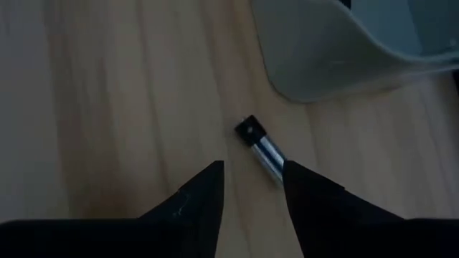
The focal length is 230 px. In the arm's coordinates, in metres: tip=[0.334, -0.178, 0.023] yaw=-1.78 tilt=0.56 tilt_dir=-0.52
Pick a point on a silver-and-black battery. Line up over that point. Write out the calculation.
Silver-and-black battery: at (259, 146)
Spot straight below the gripper: (239, 170)
Error right in the picture ≈ 0.011 m
Error up in the picture ≈ 0.015 m
Picture right, in the arm's axes = (cos(yaw), sin(yaw)) = (cos(-1.78), sin(-1.78)) = (-0.208, -0.978)
Picture up, in the arm's axes = (-sin(yaw), cos(yaw)) = (0.978, -0.208)
Move = error right × picture right + error up × picture up = 0.011 × (-0.208, -0.978) + 0.015 × (0.978, -0.208) = (0.012, -0.014) m
Goal = tip + move = (0.334, -0.178) + (0.012, -0.014) = (0.346, -0.192) m
Distance to move = √(0.012² + (-0.014)²) = 0.018 m
Lined up to begin with (within 0.02 m)? 0.018 < 0.02, so yes
